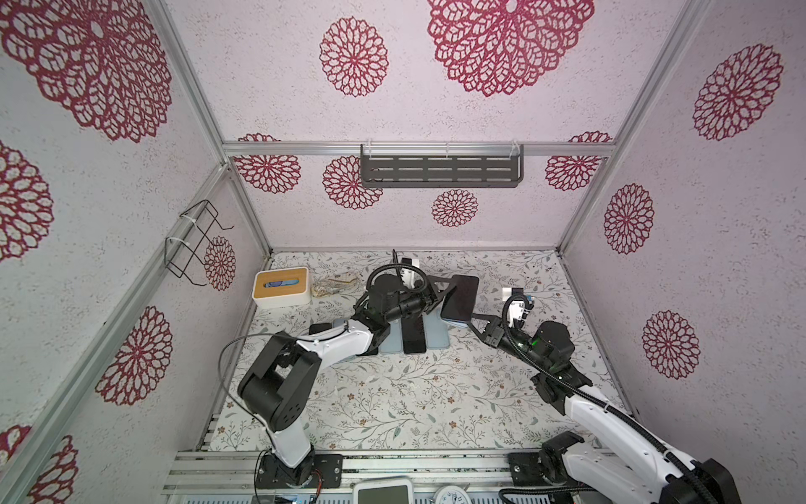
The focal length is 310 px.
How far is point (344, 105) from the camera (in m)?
0.86
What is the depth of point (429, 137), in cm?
93.8
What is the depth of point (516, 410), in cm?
85.3
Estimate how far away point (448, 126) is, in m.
0.91
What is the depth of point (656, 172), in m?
0.83
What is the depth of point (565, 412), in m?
0.59
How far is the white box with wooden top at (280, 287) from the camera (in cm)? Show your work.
True span ≈ 14.0 cm
Edge pixels: (278, 267), (282, 307)
Apparent span = √((282 − 278)² + (307 − 267)²) = 40 px
Depth = focal length × true span ÷ apparent span = 310 × 14.0 ÷ 40 = 108.5 cm
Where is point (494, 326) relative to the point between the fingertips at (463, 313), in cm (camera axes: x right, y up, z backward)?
5.8, -2.2, 5.1
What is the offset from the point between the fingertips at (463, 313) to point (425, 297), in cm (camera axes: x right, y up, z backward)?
-9.2, 4.0, 1.5
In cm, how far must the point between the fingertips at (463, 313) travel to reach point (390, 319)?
17.4
